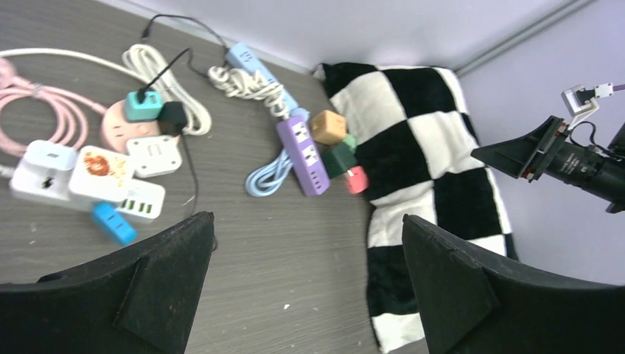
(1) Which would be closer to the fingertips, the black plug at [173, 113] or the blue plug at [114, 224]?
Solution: The blue plug
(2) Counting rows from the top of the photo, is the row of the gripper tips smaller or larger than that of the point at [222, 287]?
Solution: Smaller
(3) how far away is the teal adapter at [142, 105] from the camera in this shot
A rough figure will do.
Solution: 42 cm
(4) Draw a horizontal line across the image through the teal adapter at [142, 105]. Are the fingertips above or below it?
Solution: Below
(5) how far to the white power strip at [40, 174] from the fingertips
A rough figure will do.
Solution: 38 cm
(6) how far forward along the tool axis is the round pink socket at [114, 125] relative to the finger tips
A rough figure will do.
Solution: 25 cm
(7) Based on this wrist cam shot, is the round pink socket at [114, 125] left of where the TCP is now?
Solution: Yes
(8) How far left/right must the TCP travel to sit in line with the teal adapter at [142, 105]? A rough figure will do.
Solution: Left: 22 cm
